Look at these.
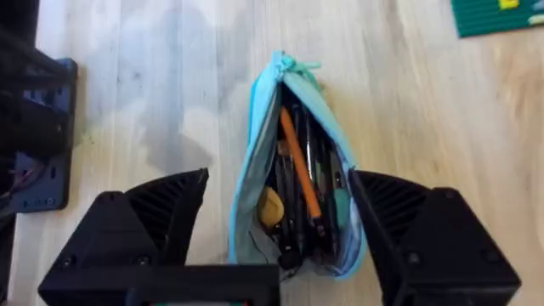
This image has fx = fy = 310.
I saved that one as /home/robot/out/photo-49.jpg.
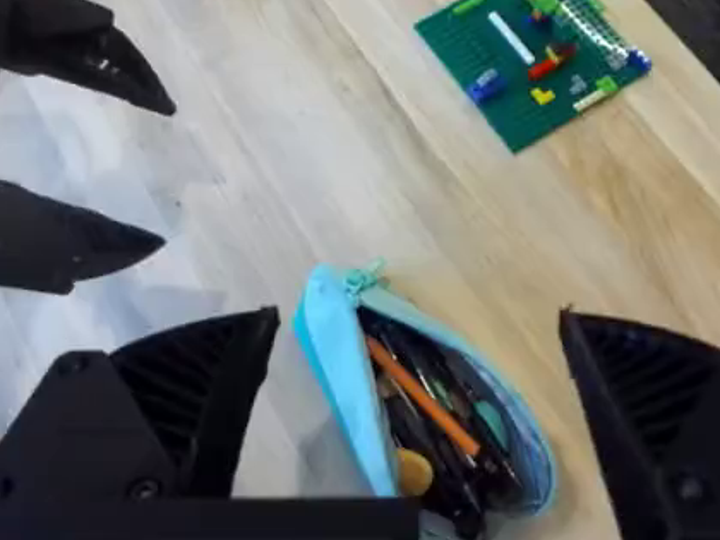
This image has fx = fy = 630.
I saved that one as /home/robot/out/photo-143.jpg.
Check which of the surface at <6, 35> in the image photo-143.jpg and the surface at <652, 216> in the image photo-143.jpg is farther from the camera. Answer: That would be the surface at <652, 216> in the image photo-143.jpg.
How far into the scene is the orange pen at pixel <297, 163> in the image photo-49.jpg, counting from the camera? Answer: Looks like 300 millimetres.
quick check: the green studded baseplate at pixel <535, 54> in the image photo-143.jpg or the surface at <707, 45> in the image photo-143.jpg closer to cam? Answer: Going with the green studded baseplate at pixel <535, 54> in the image photo-143.jpg.
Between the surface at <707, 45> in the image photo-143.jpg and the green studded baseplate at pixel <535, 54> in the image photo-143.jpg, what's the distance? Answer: The distance is about 1244 millimetres.
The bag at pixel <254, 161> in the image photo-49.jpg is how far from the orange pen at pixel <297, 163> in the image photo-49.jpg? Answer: That's roughly 51 millimetres.
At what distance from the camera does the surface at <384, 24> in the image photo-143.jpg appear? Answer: 589 millimetres, roughly.
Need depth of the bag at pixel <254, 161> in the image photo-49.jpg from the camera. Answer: 267 millimetres, roughly.
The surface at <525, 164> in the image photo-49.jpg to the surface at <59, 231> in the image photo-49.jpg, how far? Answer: Around 528 millimetres, point to point.
